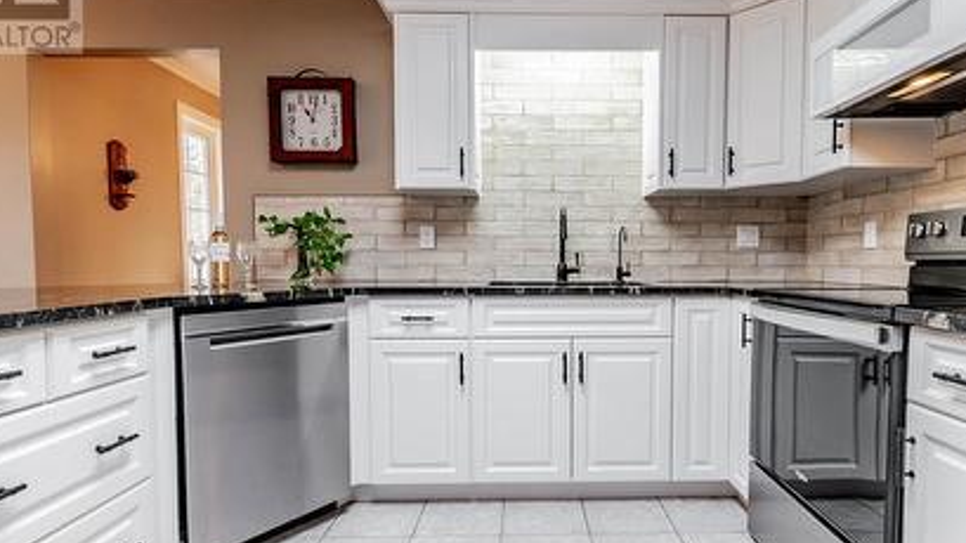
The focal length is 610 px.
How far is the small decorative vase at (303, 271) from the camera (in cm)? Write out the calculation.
Edge pixels: (303, 246), (299, 291)
Physical size ≈ 20.1 cm
Size in pixels = √((303 − 299)² + (291 − 246)²) = 45 px
Distance from the camera = focal length × physical size ÷ size in pixels = 610 × 20.1 ÷ 45 = 272.5 cm
